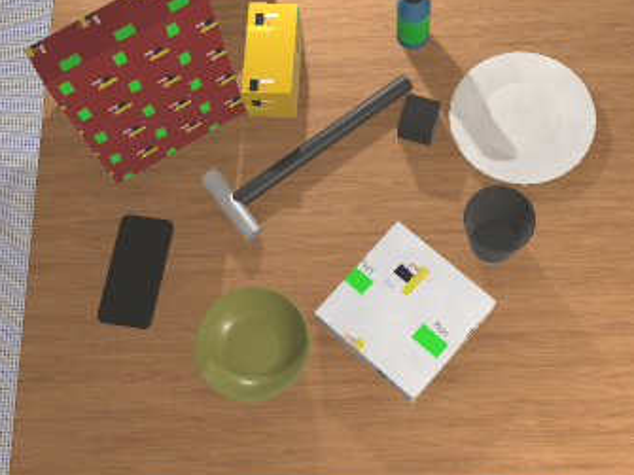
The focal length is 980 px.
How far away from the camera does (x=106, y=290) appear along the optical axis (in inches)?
51.91

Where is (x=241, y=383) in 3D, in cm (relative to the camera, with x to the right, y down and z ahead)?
(-9.7, 18.7, 126.3)

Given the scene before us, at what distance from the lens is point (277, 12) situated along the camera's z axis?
1355 millimetres

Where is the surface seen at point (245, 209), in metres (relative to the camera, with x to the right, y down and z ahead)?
(-0.097, -0.038, 1.326)

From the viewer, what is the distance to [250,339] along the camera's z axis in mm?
1287

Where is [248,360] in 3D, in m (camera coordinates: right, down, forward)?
(-0.089, 0.160, 1.279)

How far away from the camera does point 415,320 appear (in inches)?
48.70

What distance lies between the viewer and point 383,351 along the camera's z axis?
4.029 ft

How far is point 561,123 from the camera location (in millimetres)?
1349

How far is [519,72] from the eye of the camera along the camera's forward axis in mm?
1372

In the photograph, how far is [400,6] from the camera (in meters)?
1.325

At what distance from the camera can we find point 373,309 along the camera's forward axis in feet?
4.087
